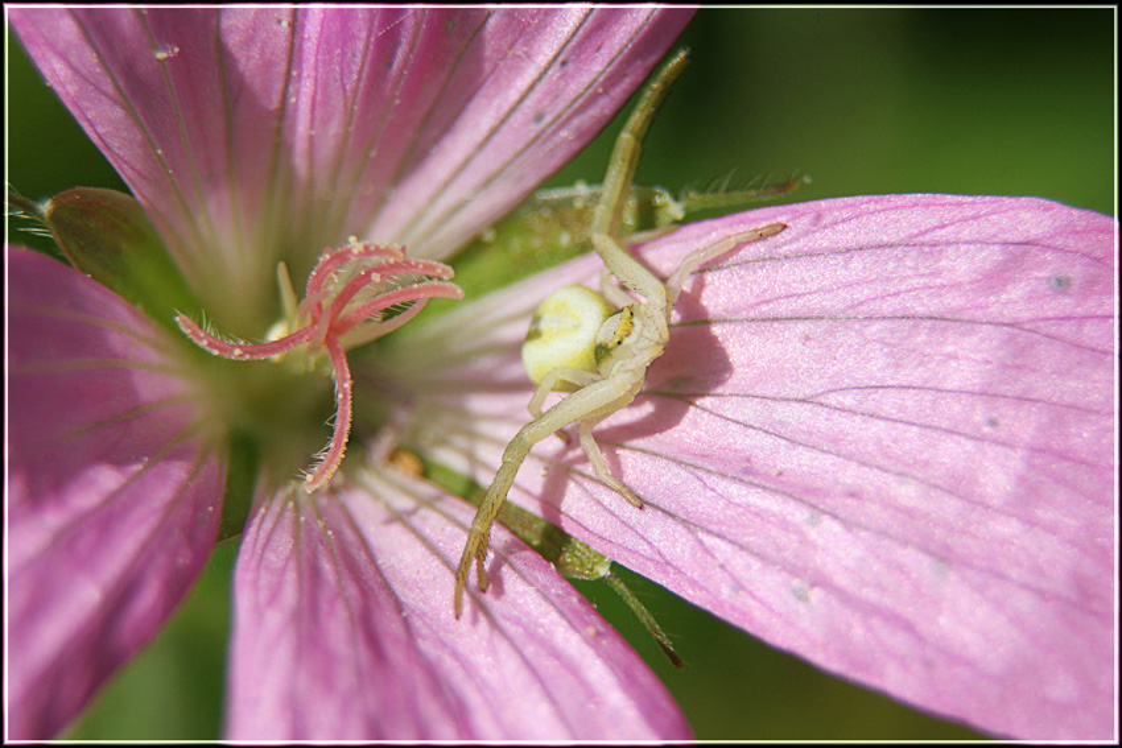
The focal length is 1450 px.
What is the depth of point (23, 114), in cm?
4.2
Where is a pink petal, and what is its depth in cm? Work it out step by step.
Position in the image: (857, 443)
Edges: (408, 338), (1110, 512)
Size in the image = sqrt((1110 - 408)**2 + (512 - 338)**2) = 723 px
Real size ~ 1.7 cm
Distance = focal length * real size / size in the image = 1450 * 1.7 / 723 = 3.4 cm
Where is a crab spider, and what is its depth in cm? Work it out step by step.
Position in the image: (595, 335)
Edges: (457, 616), (683, 50)
Size in the image = sqrt((683 - 457)**2 + (616 - 50)**2) = 609 px
Real size ~ 1.6 cm
Distance = focal length * real size / size in the image = 1450 * 1.6 / 609 = 3.8 cm
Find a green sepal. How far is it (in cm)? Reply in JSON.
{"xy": [119, 249], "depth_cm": 3.7}
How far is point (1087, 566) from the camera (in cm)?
3.3
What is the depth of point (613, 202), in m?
0.039
